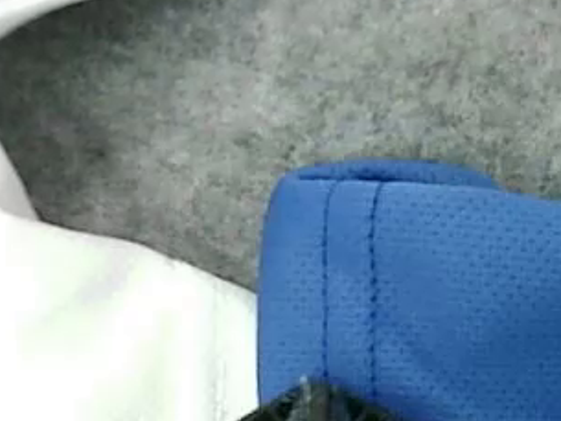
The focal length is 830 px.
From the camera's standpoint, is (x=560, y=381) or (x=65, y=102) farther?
(x=65, y=102)

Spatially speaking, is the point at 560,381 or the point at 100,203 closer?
the point at 560,381

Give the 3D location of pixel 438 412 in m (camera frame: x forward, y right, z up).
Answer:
(0.119, 0.023, -0.030)

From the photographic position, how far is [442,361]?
0.390ft

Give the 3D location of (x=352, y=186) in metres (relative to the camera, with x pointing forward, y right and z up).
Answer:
(0.121, 0.010, 0.003)

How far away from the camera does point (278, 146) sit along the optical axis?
136mm

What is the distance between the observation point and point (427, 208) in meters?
0.118

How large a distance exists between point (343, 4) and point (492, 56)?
0.025 meters

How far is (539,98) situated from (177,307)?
0.065 metres

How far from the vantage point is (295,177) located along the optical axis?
0.131 m

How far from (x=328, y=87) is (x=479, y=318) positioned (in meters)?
0.045

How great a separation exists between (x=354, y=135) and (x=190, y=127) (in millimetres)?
26

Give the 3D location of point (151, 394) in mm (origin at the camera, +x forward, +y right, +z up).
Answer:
(125, -19, -27)

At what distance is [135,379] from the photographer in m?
0.125

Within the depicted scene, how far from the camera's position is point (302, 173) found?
13.2cm

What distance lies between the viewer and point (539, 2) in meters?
0.133

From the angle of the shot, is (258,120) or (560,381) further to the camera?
(258,120)

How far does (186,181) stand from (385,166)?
0.105 feet

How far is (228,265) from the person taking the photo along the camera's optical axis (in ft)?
0.444

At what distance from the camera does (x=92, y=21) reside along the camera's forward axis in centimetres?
14.1

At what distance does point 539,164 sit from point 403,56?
0.028 metres
